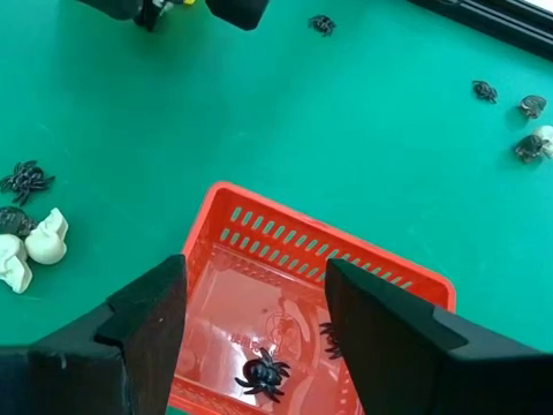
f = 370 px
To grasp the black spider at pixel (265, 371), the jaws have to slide right.
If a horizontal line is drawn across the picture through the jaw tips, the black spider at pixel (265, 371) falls below it.
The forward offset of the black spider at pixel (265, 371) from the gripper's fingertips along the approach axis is 7.8 centimetres.
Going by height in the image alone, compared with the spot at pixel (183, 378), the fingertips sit higher.
